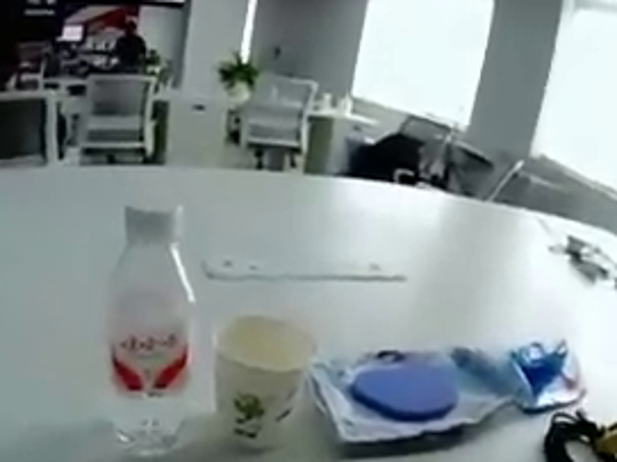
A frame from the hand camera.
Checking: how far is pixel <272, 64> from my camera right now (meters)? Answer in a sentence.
The distance between the camera and pixel <272, 64> comes out to 6.12 meters.

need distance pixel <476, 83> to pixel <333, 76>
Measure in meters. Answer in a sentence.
Taking depth into account, pixel <476, 83> and pixel <333, 76> are 1.96 meters apart.

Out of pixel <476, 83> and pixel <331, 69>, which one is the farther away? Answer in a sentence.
Seen from the camera, of pixel <476, 83> and pixel <331, 69> the further one is pixel <331, 69>.

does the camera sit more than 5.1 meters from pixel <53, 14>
No.

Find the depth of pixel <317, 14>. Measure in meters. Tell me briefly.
Looking through the camera, pixel <317, 14> is about 5.22 meters away.

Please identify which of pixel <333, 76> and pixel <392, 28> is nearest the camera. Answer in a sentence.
Between pixel <333, 76> and pixel <392, 28>, the lens is nearest to pixel <392, 28>.

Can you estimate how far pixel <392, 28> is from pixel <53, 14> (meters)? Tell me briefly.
Between pixel <53, 14> and pixel <392, 28>, the distance is 2.84 meters.

